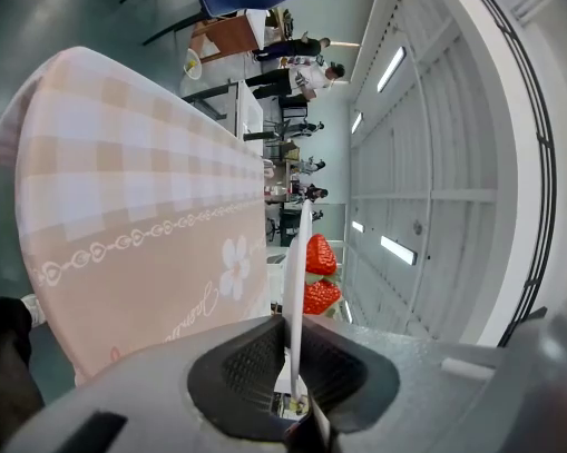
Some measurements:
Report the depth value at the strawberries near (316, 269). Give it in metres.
0.130 metres
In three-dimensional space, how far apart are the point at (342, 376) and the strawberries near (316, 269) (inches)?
3.1 inches
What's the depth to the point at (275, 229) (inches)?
191.3 inches
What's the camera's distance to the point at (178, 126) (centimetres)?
21.2 centimetres
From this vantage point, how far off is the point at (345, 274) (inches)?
216.4 inches
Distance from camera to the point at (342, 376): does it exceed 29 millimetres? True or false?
True
